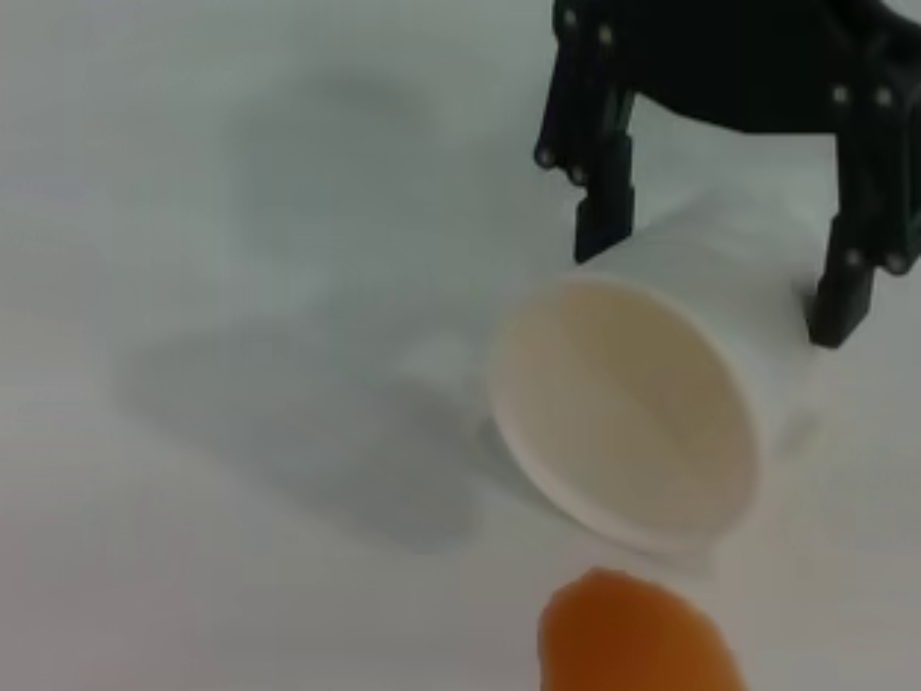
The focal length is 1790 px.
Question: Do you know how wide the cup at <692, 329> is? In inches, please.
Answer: 3.0 in

